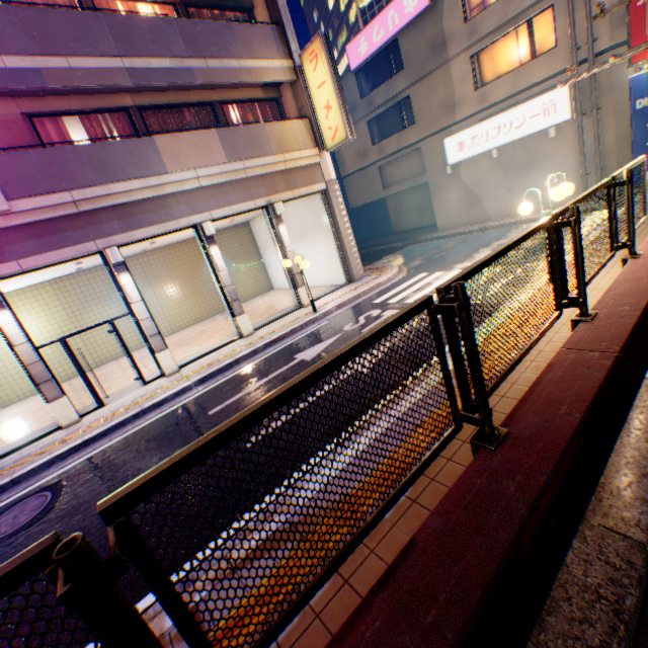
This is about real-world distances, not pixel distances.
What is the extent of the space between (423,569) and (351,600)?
1.35 meters

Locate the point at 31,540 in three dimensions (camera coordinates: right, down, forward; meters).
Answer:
(-4.71, 3.48, 5.22)

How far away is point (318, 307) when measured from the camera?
41.9ft

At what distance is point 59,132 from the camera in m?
9.69

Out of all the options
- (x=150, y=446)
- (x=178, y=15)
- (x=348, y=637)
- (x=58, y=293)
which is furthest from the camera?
(x=58, y=293)

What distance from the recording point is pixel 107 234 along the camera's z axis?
30.5ft

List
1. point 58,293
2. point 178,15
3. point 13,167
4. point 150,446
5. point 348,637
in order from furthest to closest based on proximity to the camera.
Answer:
point 58,293, point 178,15, point 13,167, point 150,446, point 348,637

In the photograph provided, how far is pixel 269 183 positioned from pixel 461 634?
1295 cm

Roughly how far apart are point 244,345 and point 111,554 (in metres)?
10.1

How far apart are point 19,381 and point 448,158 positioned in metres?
24.4

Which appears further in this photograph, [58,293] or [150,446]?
[58,293]

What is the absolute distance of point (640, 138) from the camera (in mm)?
13812

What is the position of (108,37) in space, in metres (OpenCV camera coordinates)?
(-5.94, -7.89, 8.94)

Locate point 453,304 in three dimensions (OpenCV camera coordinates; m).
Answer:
(0.88, -0.14, 2.22)

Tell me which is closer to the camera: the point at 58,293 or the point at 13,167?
the point at 13,167

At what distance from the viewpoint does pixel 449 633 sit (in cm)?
155

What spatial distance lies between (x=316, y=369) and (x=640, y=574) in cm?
259

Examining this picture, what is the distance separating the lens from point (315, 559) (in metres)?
3.17

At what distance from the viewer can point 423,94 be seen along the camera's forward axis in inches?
747

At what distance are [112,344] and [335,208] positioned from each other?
12.5 m

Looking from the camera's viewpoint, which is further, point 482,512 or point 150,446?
point 150,446

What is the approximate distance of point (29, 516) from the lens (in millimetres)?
5863

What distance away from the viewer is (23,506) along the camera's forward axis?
20.5ft
